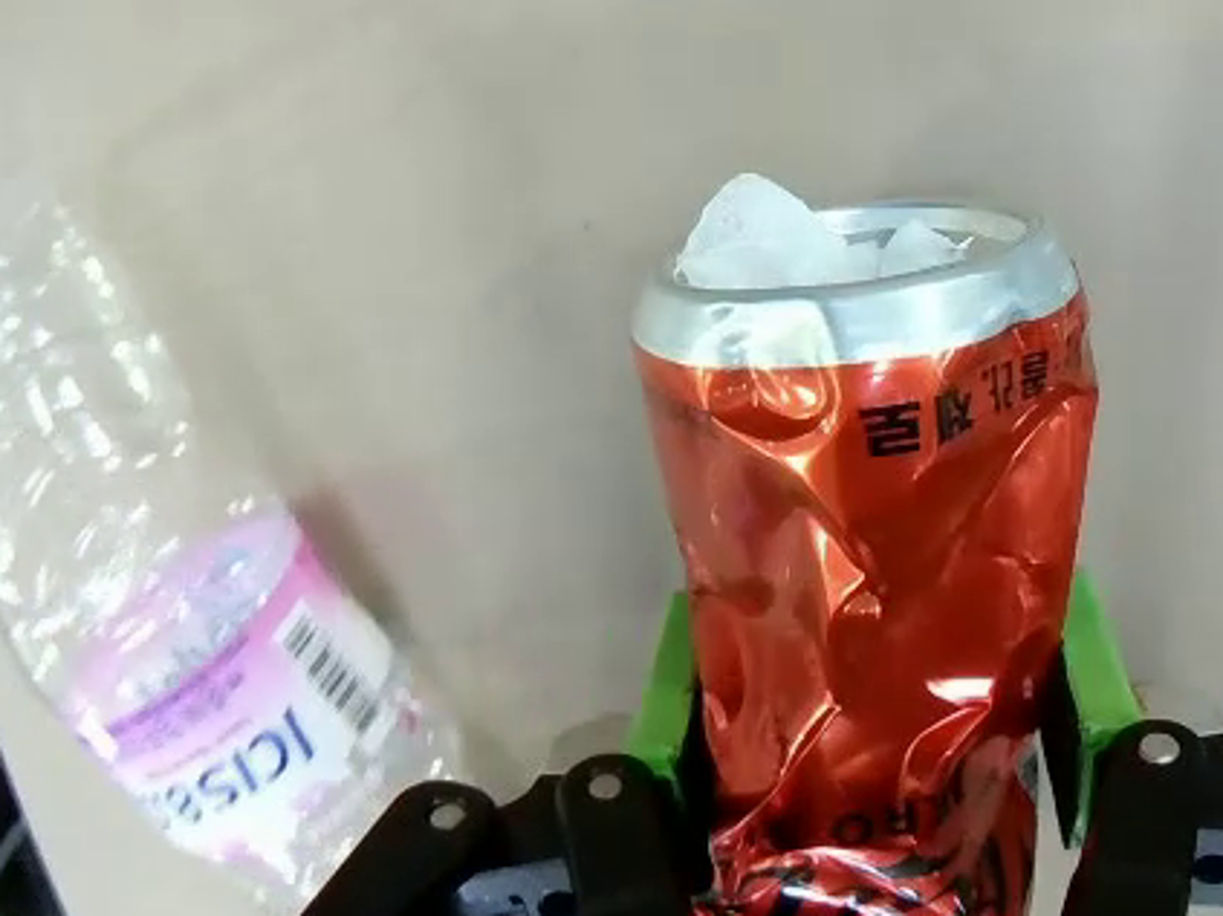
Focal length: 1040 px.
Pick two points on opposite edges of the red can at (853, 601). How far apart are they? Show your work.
True size ≈ 4.5 cm
Endpoints: (691, 620), (1070, 578)
Apparent size = √((1070 - 691)² + (620 - 578)²) = 381 px
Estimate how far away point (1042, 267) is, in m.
0.109
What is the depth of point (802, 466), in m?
0.103
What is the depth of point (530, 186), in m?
0.157
